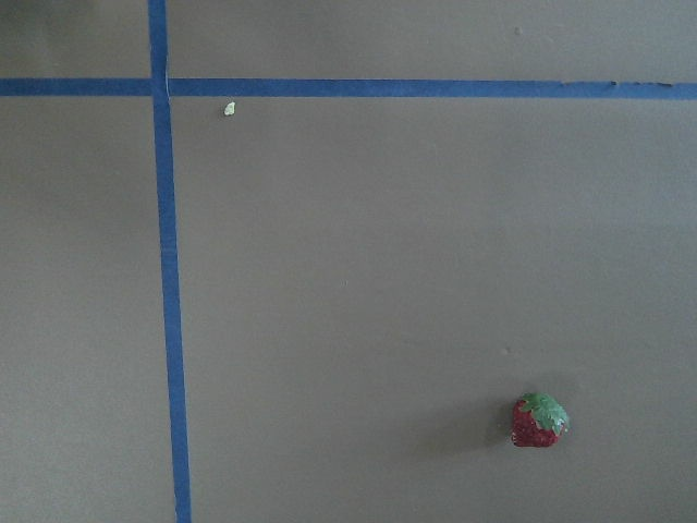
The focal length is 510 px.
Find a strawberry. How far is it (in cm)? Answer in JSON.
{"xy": [540, 420], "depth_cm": 29.8}
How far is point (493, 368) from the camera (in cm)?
32.0
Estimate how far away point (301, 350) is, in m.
0.311
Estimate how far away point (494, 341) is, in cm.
31.7
